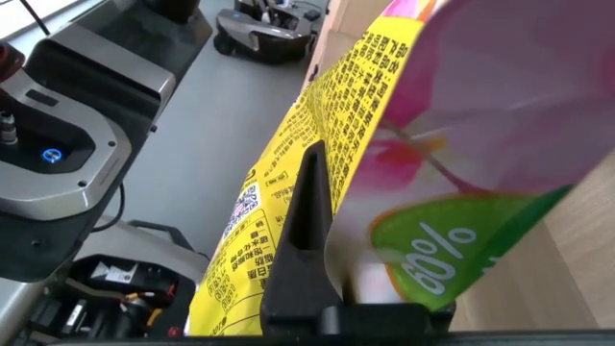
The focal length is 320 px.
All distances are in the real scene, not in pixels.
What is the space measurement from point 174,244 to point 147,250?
3.02 inches

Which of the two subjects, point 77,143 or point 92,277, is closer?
point 77,143

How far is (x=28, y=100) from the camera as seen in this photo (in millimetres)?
326

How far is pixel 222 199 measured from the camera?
4.260 feet

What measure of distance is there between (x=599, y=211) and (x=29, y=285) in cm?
71.0

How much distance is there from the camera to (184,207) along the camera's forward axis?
1219 millimetres

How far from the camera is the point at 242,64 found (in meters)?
2.02

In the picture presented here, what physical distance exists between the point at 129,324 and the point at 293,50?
1.83 m

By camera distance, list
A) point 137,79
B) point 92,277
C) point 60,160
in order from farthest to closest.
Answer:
1. point 92,277
2. point 137,79
3. point 60,160

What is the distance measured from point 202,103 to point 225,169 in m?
0.47

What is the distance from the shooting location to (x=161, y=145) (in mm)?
1393

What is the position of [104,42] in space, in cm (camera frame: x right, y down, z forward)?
(-27.2, -17.4, 41.9)

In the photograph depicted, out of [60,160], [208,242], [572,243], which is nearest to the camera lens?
[60,160]

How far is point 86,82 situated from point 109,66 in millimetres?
33

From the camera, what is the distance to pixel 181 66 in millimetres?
481

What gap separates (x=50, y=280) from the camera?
270mm

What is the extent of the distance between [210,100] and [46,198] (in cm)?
149.3

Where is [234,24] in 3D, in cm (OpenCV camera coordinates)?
(-44.6, -91.0, 193.2)

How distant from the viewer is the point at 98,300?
773mm

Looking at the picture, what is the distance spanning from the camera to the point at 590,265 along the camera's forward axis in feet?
1.55

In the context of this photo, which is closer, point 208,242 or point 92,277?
point 92,277

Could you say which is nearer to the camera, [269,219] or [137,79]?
[269,219]

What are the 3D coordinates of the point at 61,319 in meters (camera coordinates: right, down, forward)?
(-0.569, 0.340, 0.725)
